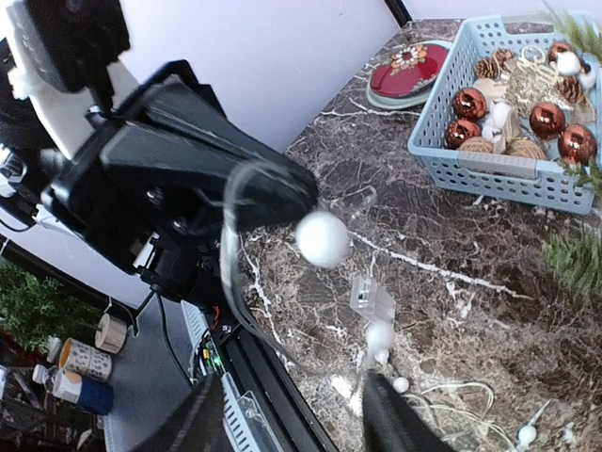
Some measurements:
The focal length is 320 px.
[request] Figure out the three-component gripper-frame offset to the blue basket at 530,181. Measure in millimetres.
[reply] 227 mm right, 19 mm up, 183 mm forward
[request] gap between jaw tips and the large white ball at 323,235 in millimetres?
[reply] roughly 50 mm
